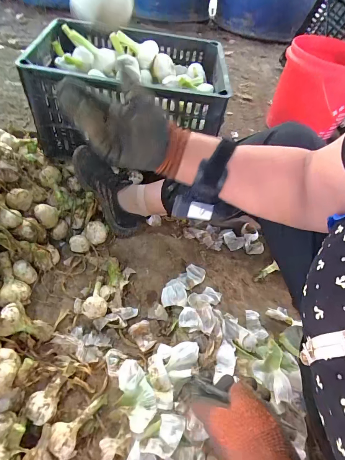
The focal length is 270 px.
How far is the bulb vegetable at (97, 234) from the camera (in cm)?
65.3
